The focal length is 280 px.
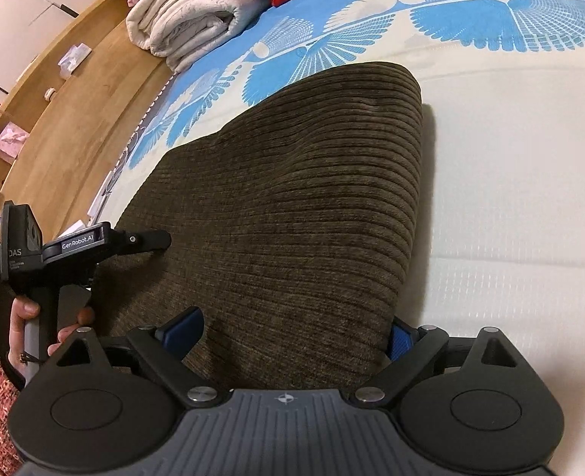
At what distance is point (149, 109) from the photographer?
1.011m

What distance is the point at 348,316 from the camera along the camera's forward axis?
108 mm

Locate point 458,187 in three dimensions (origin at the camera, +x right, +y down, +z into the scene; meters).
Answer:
(0.099, -0.030, 0.148)

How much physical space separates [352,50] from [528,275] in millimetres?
315

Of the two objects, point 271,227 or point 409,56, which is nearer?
point 271,227

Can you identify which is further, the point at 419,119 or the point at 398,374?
the point at 419,119

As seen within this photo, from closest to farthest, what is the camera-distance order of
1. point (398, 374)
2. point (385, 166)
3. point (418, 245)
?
point (398, 374) → point (385, 166) → point (418, 245)

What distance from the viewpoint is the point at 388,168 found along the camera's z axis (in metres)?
0.128

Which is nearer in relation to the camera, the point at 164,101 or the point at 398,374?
the point at 398,374

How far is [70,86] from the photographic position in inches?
28.90

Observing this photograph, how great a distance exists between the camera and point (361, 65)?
0.521 ft

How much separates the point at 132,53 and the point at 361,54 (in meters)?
1.149

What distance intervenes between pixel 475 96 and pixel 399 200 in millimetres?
134

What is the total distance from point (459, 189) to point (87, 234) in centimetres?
27.1

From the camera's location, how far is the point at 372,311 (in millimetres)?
106

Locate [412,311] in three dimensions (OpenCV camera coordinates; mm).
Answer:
(63, 38, 137)

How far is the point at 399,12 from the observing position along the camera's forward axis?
275 millimetres

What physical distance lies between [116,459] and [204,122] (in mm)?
514

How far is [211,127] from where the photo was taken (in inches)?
17.01

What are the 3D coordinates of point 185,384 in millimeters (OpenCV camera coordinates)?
(-26, 35, 59)

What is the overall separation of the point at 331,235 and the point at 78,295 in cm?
26.0

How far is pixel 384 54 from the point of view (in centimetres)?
25.2

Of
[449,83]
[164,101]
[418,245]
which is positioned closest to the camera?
[418,245]
